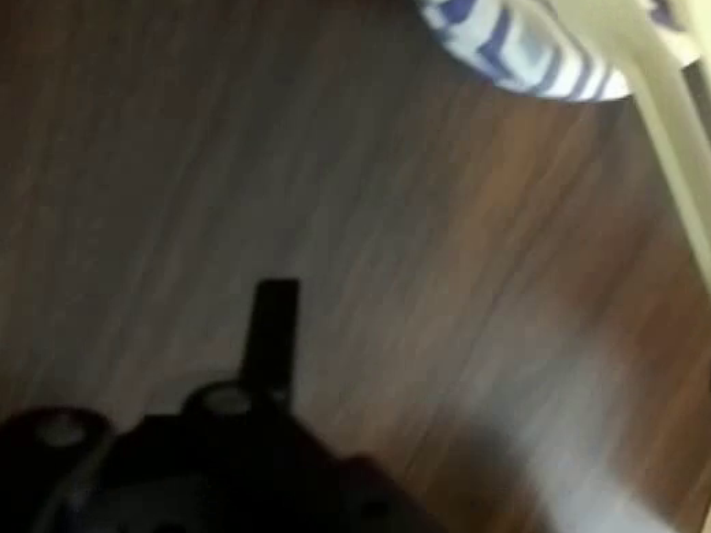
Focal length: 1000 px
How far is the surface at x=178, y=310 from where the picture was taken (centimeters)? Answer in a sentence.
The surface at x=178, y=310 is at a depth of 24.9 cm.
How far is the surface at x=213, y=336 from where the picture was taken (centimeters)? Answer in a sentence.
The surface at x=213, y=336 is at a depth of 26.0 cm.
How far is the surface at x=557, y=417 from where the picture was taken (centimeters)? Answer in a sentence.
The surface at x=557, y=417 is at a depth of 37.9 cm.
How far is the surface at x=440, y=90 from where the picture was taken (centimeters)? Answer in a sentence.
The surface at x=440, y=90 is at a depth of 26.4 cm.
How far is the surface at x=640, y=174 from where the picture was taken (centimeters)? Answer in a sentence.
The surface at x=640, y=174 is at a depth of 33.3 cm.
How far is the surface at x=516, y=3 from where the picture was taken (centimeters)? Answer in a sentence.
The surface at x=516, y=3 is at a depth of 21.1 cm.
